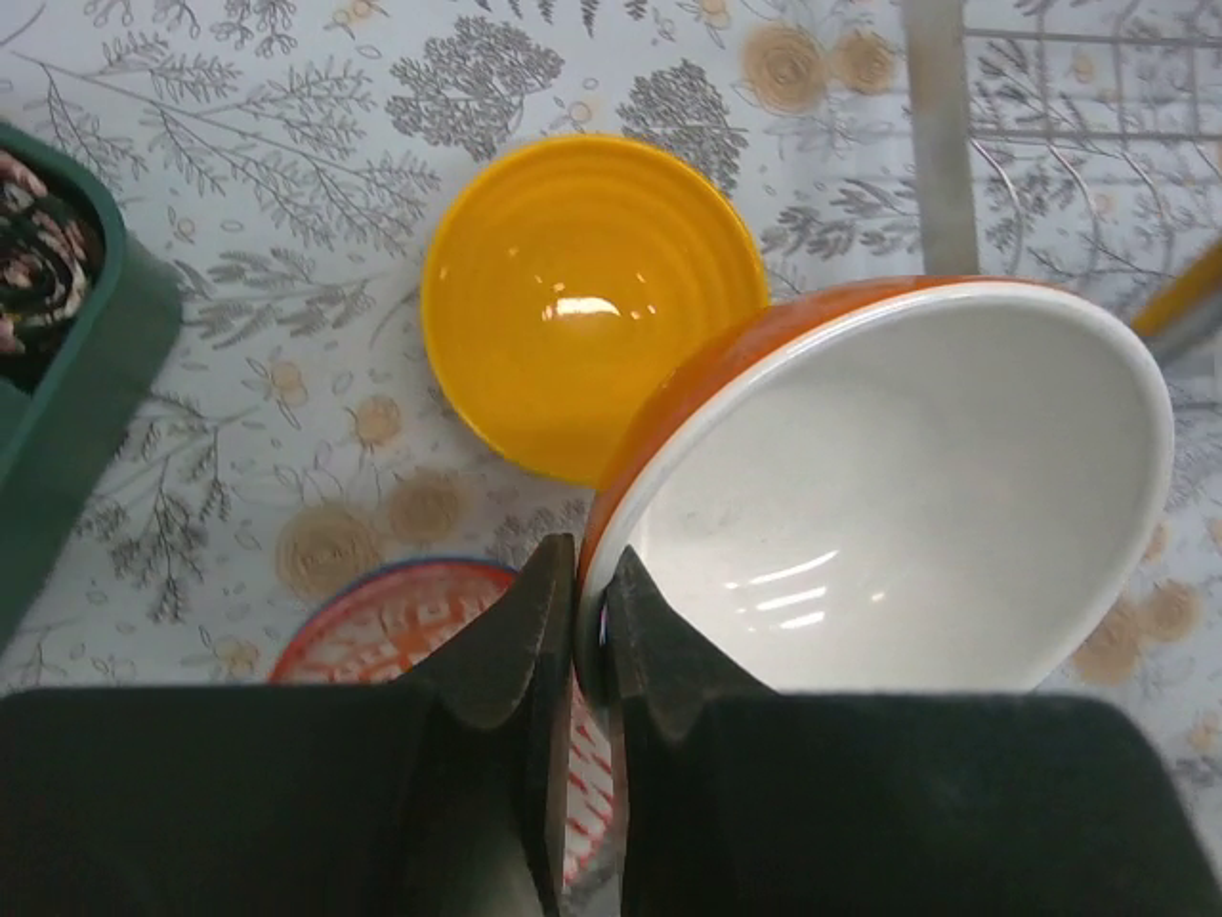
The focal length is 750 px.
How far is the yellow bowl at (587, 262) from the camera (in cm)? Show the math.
Physical size: about 12.3 cm
Edge pixels: (458, 413), (689, 169)
Size in the image = sqrt((689 - 458)^2 + (413 - 169)^2) = 336 px
Depth = focal length * physical size / size in the image = 750 * 12.3 / 336 = 27.5 cm
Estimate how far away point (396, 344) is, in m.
0.299
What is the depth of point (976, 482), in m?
0.162
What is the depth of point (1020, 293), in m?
0.113
